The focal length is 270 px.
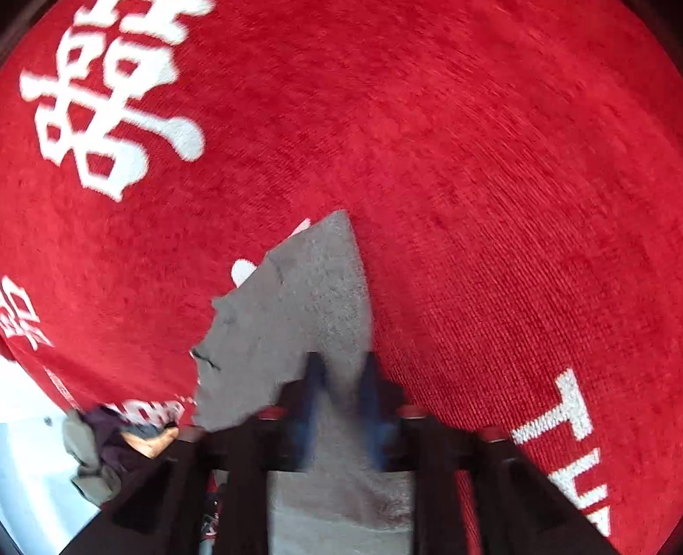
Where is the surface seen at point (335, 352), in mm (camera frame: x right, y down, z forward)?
(-3, 40, 141)

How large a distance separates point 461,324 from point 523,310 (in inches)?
1.08

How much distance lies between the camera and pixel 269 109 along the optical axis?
5.66 inches

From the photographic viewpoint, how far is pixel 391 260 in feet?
0.430

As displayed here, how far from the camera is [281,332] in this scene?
18.6 cm

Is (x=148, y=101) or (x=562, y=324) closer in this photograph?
(x=562, y=324)

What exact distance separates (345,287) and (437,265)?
1.97 inches

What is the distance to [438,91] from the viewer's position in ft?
0.371

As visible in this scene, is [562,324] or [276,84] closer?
[562,324]

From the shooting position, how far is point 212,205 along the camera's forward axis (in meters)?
0.188

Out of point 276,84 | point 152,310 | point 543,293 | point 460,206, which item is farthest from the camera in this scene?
point 152,310

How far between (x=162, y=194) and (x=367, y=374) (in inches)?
7.41

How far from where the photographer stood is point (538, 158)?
81 mm

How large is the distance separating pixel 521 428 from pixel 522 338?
3.8 centimetres

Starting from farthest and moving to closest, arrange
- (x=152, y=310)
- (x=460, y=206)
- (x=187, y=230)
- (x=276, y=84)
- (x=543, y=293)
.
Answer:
(x=152, y=310) > (x=187, y=230) > (x=276, y=84) > (x=460, y=206) > (x=543, y=293)

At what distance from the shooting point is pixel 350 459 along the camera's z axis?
119mm

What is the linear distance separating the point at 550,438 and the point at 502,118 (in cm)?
13.7

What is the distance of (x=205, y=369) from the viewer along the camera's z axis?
1.079ft

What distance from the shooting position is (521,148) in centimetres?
8.7

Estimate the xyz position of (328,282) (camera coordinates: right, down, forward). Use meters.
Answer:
(-0.007, 0.003, 0.150)

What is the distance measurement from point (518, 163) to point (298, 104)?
130 mm

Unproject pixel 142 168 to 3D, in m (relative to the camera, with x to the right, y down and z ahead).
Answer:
(-0.142, -0.081, 0.146)

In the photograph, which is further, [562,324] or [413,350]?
[413,350]
